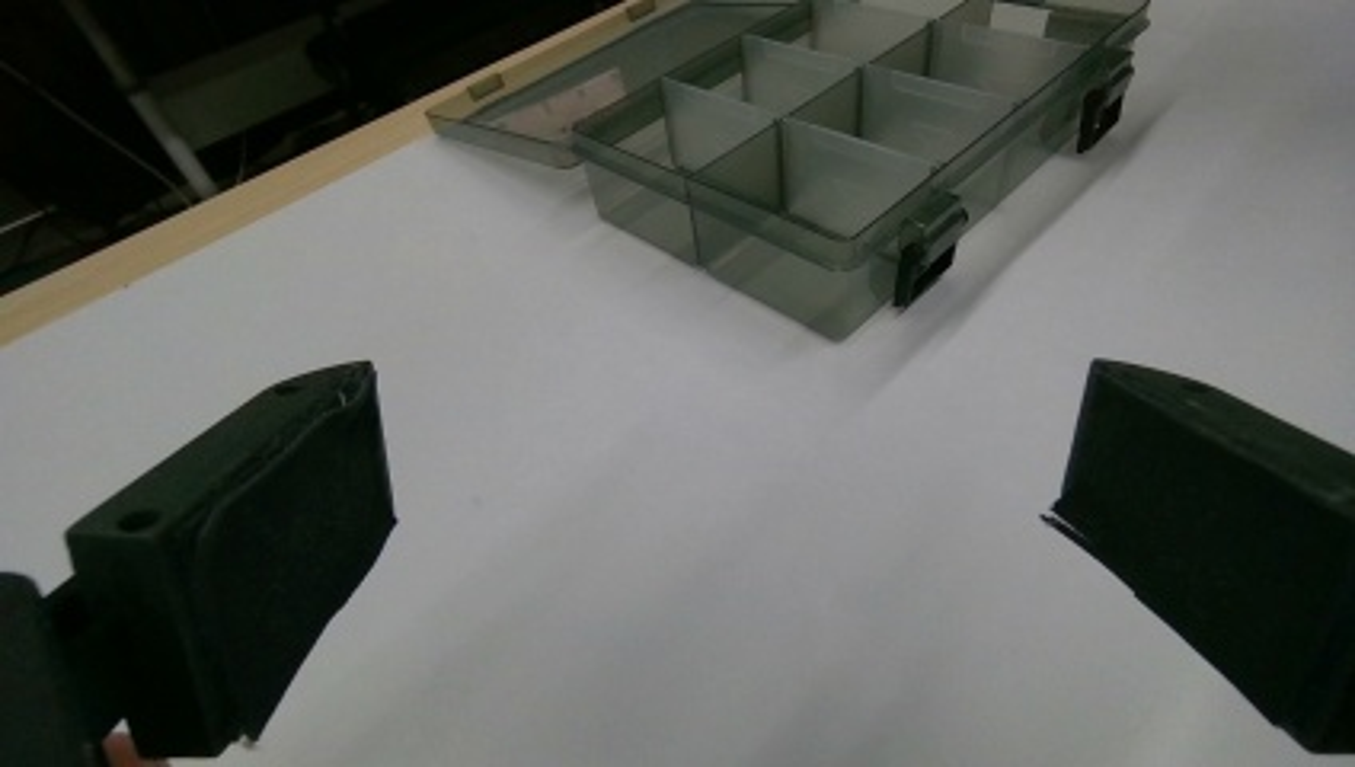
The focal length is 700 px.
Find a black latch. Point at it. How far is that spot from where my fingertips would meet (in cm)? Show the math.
Where the fingertips would meet: at (736, 429), depth ≈ 11.4 cm
Black latch: at (928, 234), depth ≈ 20.9 cm
Ahead = object depth − fingertip depth = 20.9 − 11.4 = 9.5 cm
Right of the fingertips ≈ 6.6 cm
Down from the fingertips ≈ -5.2 cm
Distance = √(ahead² + right² + down²) = √(9.5² + 6.6² + (-5.2)²) = 12.7 cm
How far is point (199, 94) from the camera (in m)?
1.33
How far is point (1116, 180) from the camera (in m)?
0.26
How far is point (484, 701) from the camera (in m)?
0.16
